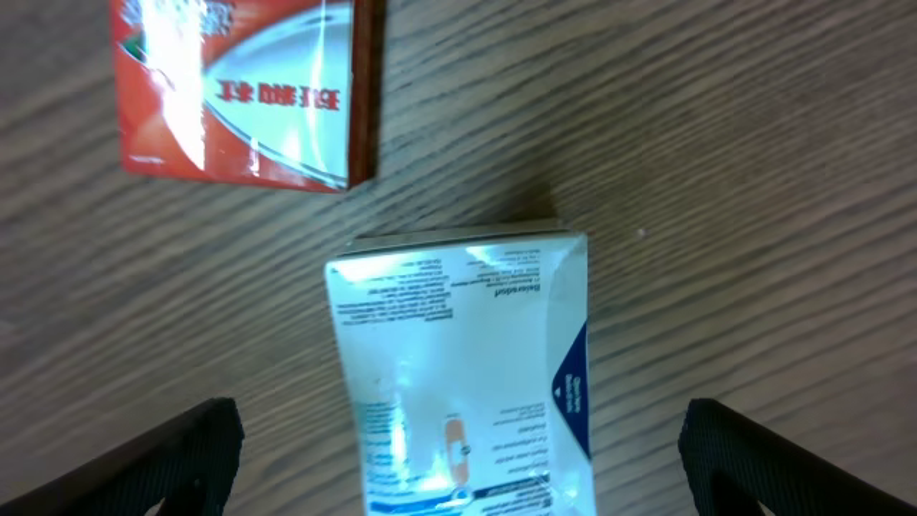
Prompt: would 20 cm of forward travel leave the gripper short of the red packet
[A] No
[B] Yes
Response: A

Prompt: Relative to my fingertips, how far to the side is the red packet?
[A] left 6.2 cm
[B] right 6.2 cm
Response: A

